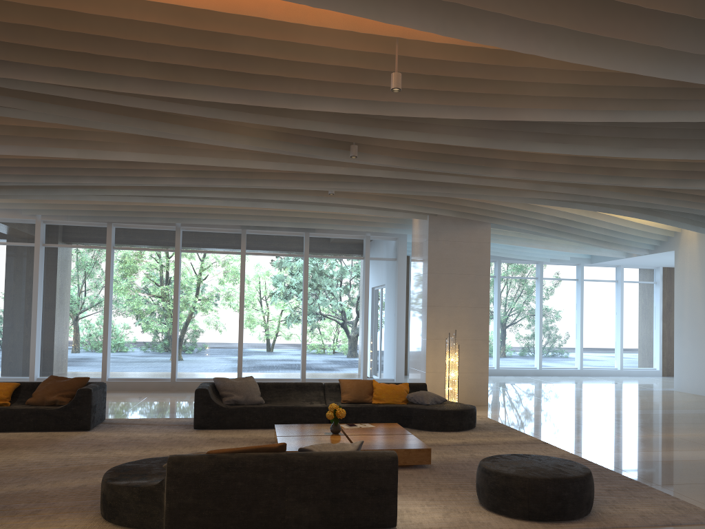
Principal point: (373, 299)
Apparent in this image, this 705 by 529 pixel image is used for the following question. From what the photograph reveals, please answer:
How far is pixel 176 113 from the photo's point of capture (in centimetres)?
634

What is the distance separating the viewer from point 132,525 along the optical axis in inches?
175

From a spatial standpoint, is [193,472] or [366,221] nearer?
[193,472]

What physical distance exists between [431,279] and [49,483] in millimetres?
7490

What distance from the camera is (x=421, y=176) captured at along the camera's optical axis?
27.3 feet

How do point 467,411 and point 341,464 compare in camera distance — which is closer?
point 341,464

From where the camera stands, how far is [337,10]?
12.5ft

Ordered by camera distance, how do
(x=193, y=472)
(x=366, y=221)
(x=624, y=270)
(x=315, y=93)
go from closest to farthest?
(x=193, y=472), (x=315, y=93), (x=366, y=221), (x=624, y=270)

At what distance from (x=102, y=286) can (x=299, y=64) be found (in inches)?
368

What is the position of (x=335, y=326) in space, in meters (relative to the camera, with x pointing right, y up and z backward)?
(-0.86, -0.61, -13.86)

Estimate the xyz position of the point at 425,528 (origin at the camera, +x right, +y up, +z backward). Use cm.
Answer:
(39, -173, -461)

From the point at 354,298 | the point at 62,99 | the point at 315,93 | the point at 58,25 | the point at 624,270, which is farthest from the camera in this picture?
the point at 624,270

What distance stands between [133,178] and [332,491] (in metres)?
6.35

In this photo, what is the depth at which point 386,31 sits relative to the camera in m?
5.02

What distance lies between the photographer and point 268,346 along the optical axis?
44.5 feet

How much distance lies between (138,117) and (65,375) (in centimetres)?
841

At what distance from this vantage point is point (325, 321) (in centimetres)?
1382

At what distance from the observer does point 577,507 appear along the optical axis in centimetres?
483

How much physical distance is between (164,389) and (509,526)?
32.3 ft

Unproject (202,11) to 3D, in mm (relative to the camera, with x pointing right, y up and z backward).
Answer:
(-1351, 2269, -4806)

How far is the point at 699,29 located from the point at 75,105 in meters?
5.49

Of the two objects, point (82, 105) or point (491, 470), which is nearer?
point (491, 470)

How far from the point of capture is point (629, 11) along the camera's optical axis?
431 centimetres
